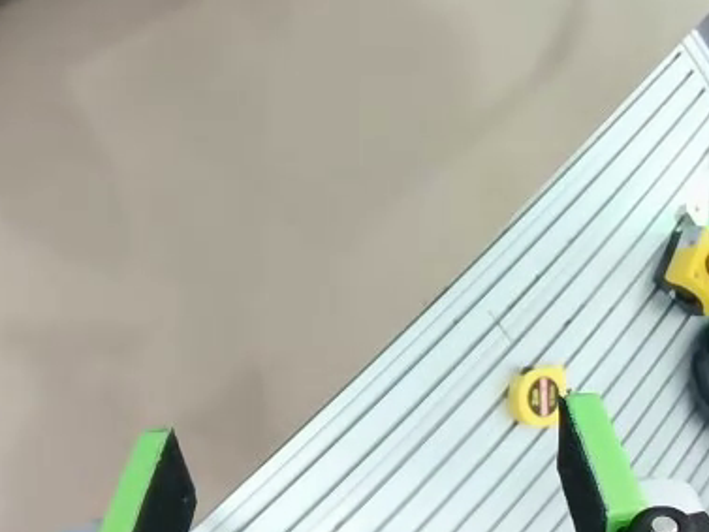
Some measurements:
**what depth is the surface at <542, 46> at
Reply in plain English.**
The estimated depth of the surface at <542, 46> from the camera is 0.550 m.

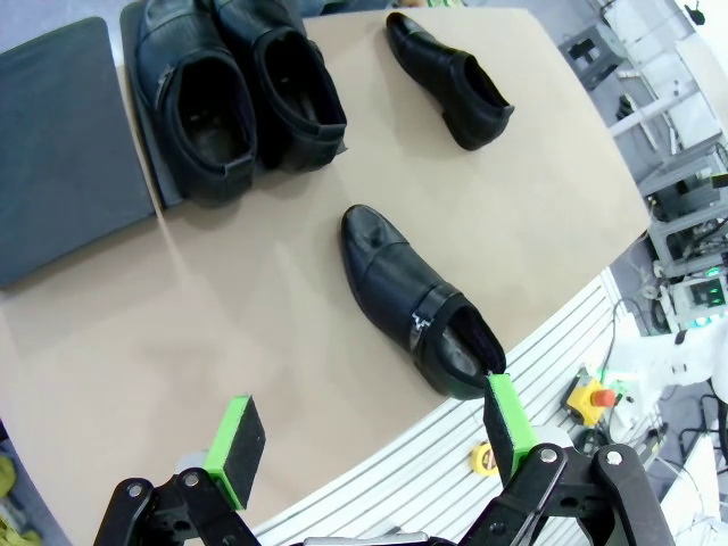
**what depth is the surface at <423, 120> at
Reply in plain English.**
The estimated depth of the surface at <423, 120> from the camera is 0.596 m.

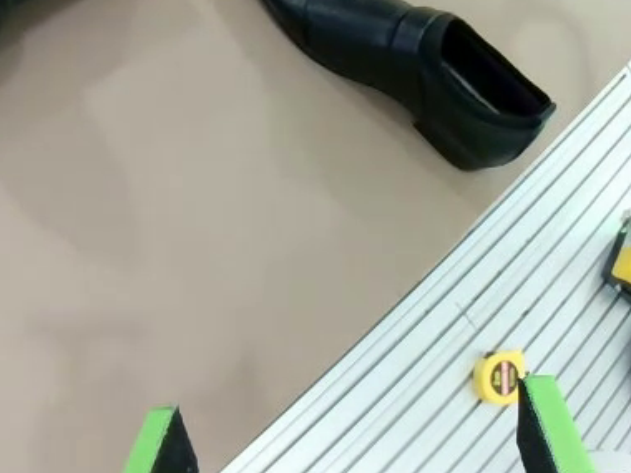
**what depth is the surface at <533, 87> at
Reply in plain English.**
The estimated depth of the surface at <533, 87> from the camera is 0.439 m.

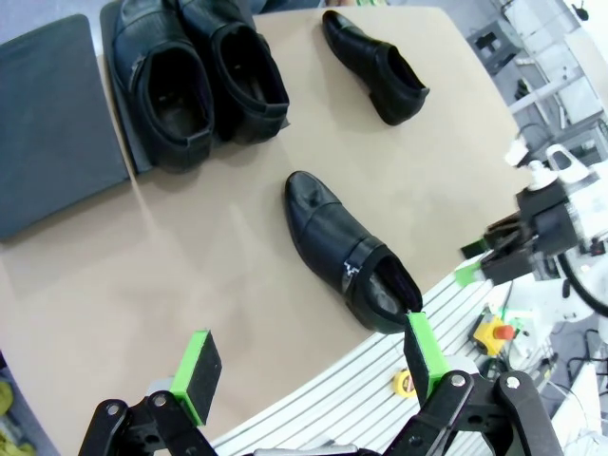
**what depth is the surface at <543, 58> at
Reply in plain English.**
The estimated depth of the surface at <543, 58> from the camera is 2.562 m.

